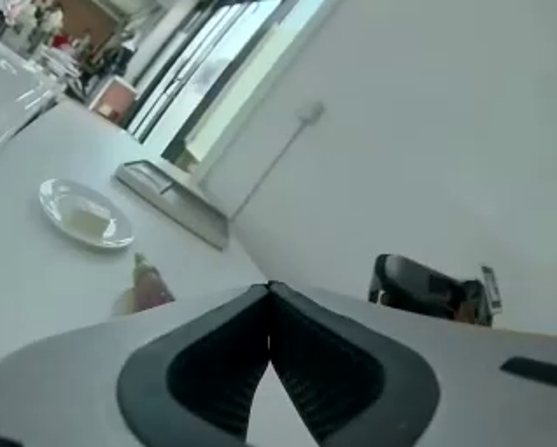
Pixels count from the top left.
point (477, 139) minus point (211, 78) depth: -59.6 inches
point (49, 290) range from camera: 8.4 inches
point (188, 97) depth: 89.0 inches
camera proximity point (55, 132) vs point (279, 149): Point (55, 132)
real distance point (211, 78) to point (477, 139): 88.3 inches
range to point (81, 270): 10.5 inches
